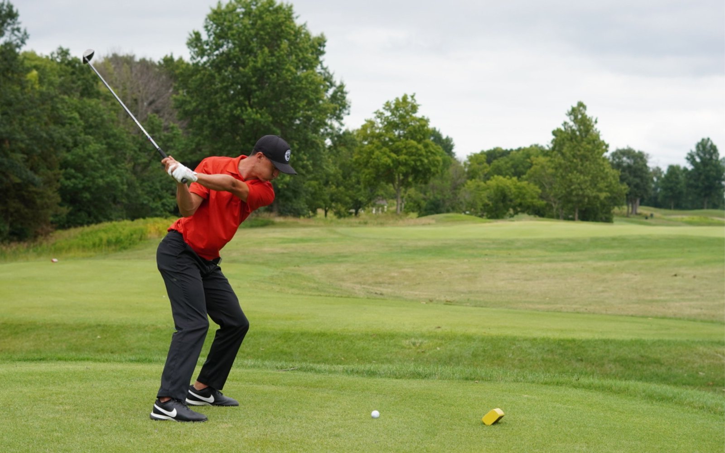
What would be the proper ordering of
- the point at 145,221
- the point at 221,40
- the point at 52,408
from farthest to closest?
1. the point at 221,40
2. the point at 145,221
3. the point at 52,408

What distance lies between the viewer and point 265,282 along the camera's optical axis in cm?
2134

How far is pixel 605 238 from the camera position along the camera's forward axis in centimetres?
3656

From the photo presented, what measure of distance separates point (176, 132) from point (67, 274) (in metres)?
40.4

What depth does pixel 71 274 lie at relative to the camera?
61.5 feet

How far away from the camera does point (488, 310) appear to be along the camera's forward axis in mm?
16312

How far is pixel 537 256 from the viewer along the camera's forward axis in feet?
107

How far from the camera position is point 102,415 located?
17.0 ft

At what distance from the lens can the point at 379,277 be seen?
26.7 m

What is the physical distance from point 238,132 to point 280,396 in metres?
50.2

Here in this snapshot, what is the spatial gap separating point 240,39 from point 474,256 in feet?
99.3

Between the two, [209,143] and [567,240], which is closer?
[567,240]

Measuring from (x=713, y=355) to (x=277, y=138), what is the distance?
9.35m

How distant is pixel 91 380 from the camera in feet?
22.3

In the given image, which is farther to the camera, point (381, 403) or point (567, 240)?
point (567, 240)

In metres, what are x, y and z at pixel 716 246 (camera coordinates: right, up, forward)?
(16.38, -0.93, 32.22)

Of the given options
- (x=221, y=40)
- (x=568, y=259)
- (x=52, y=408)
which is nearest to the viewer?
(x=52, y=408)

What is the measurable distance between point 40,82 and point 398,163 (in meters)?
31.8

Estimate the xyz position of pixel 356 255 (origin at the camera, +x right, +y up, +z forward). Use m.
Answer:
(-0.27, -1.37, 32.72)

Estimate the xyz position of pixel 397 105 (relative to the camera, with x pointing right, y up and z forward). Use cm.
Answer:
(345, 1201, 6925)

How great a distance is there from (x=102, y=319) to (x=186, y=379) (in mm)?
7711

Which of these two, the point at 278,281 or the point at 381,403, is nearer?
the point at 381,403

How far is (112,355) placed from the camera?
10.4 metres
